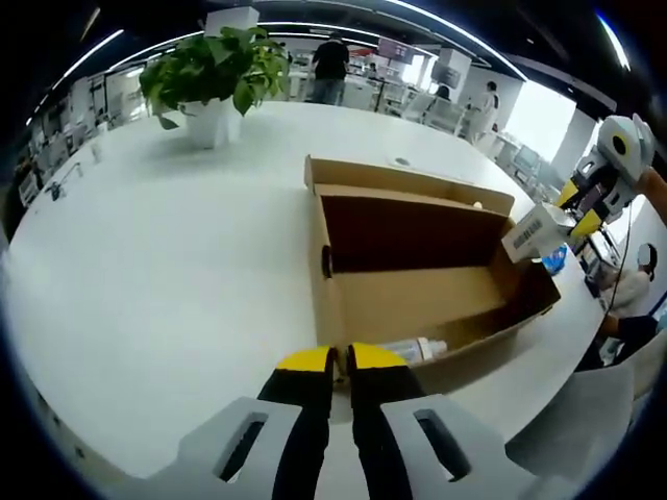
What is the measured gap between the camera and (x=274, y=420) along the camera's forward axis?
5.0cm

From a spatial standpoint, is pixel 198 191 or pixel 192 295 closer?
pixel 192 295

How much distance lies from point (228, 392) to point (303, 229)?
0.216 m

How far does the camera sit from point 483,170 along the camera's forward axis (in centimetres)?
69.9

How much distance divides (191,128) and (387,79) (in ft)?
10.745

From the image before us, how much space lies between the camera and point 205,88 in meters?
0.275

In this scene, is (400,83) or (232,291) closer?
(232,291)

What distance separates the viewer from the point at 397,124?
827 millimetres

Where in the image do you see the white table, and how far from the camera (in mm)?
(156, 270), 200 mm

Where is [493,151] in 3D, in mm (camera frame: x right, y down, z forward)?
(3177, -2015, 3478)

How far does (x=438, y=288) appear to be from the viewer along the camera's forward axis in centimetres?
26.2

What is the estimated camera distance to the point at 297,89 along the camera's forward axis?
102.77 inches

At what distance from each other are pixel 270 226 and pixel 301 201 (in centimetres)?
7.3

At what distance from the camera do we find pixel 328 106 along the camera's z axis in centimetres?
84.1

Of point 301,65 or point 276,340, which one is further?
point 301,65

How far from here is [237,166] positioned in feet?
1.236

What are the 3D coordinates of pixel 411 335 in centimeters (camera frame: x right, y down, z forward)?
(7.3, 9.2, 21.0)

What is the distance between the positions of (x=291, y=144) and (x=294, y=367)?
507 mm
